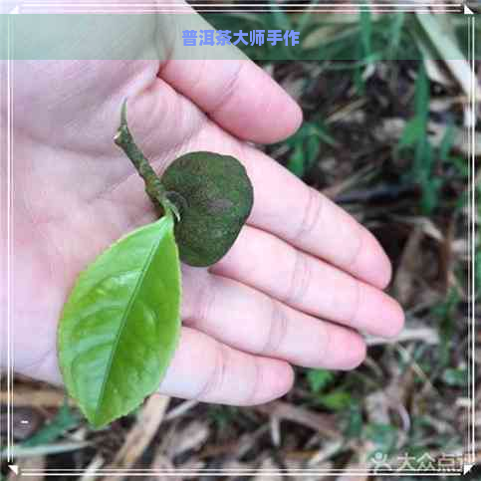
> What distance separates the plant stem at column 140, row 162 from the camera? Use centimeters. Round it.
35 cm.
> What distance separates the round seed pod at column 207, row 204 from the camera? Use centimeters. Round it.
36 cm.
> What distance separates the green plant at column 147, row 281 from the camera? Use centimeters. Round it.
35 cm.
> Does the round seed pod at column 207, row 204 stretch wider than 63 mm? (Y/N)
N.
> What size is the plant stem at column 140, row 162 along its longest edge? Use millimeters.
38 mm.
